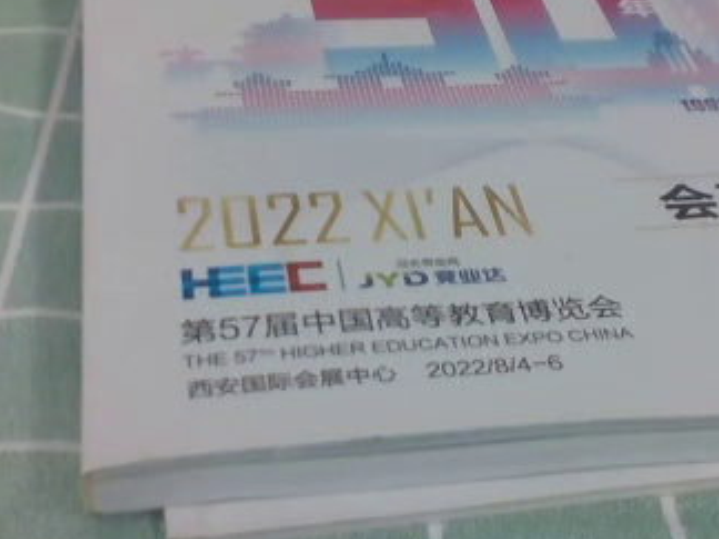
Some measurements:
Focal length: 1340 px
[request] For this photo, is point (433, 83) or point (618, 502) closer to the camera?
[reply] point (618, 502)
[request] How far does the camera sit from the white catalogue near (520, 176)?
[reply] ~33.3 cm
